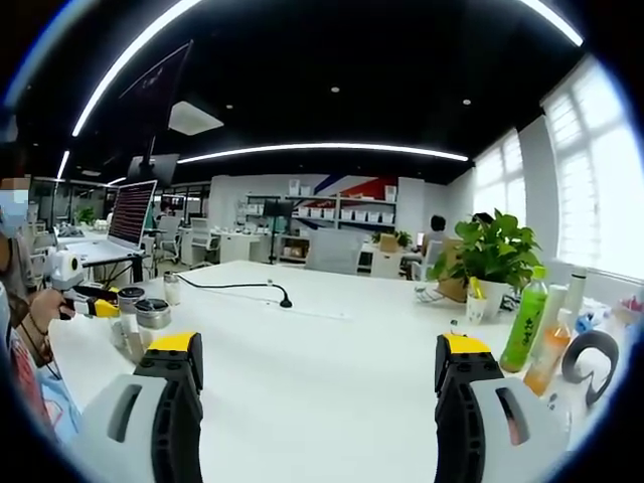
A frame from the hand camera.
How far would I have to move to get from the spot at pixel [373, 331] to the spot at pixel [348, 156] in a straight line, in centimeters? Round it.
Somewhere around 477 centimeters.
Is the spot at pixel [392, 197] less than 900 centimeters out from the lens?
Yes
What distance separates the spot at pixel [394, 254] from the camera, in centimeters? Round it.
The spot at pixel [394, 254] sits about 282 centimeters away.
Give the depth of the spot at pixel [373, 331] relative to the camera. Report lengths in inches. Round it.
Estimated at 19 inches.
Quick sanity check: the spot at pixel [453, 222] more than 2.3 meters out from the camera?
Yes
